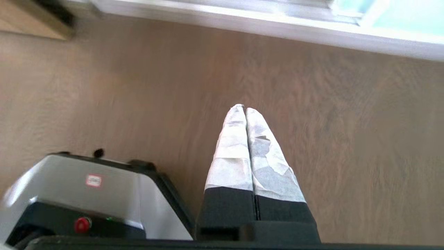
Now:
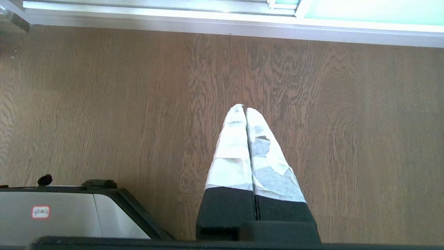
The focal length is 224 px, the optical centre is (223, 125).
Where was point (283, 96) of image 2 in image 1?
[332, 107]
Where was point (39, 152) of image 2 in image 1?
[95, 127]
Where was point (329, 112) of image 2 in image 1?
[380, 131]
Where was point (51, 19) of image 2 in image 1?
[121, 10]
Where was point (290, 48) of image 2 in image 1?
[347, 57]
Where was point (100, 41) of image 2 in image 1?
[160, 33]
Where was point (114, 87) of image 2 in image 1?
[167, 77]
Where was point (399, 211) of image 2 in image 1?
out of view
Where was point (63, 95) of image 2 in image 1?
[121, 79]
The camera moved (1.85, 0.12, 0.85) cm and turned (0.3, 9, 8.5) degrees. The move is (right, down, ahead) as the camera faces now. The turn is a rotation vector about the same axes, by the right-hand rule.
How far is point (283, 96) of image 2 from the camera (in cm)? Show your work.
Match in image 1: (332, 107)
Lens distortion: small
With the camera's turn undone = (332, 107) rotated by (-0.3, -9, -8.5) degrees = (288, 97)
Disparity in x = 288 - 283 = 5 px, too small to triangulate
Estimated depth: about 71.5 cm
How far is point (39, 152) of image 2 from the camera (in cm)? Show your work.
Match in image 1: (95, 127)
Lens distortion: small
With the camera's turn undone = (95, 127) rotated by (-0.3, -9, -8.5) degrees = (45, 152)
Disparity in x = 45 - 39 = 6 px, too small to triangulate
Estimated depth: about 68.3 cm
